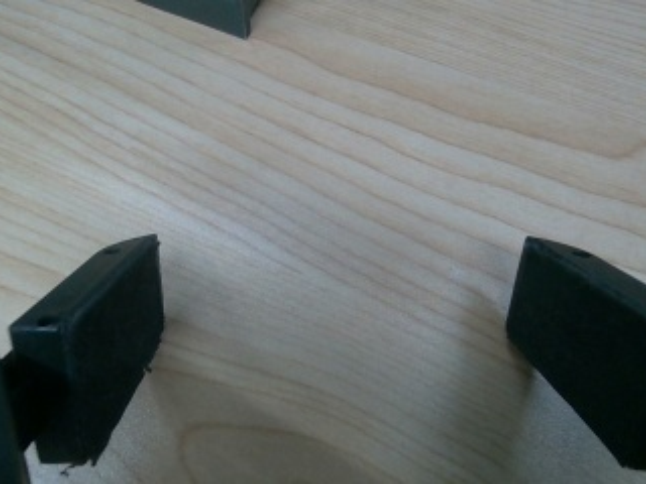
In this photo, does pixel (x=542, y=37) lie less than 300mm from the point the shot was taken from?
a) Yes b) No
Answer: a) Yes
Say the depth of pixel (x=390, y=438).
a) 26mm b) 14mm c) 49mm d) 93mm
Answer: d) 93mm
Would you say pixel (x=372, y=293) or pixel (x=41, y=65) is farther from the camera?
a) pixel (x=41, y=65) b) pixel (x=372, y=293)
Answer: a) pixel (x=41, y=65)
Does pixel (x=554, y=190) sit beyond the 300mm mark from the camera?
a) No b) Yes
Answer: a) No
